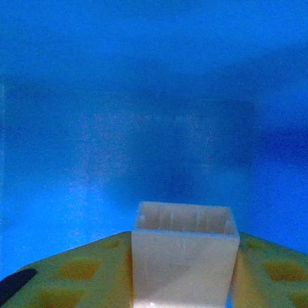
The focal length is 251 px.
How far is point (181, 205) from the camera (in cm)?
8.5
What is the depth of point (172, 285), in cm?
8.2
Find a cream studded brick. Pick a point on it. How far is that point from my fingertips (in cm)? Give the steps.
Where the fingertips would meet: at (182, 245), depth ≈ 9.3 cm
Cream studded brick: at (185, 253), depth ≈ 7.9 cm
Forward = object depth - fingertip depth = 7.9 - 9.3 = -1.4 cm
Right of the fingertips ≈ 0.1 cm
Down from the fingertips ≈ -0.3 cm
Total distance = √(forward² + right² + down²) = √((-1.4)² + 0.1² + (-0.3)²) = 1.4 cm
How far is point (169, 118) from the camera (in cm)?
12.6
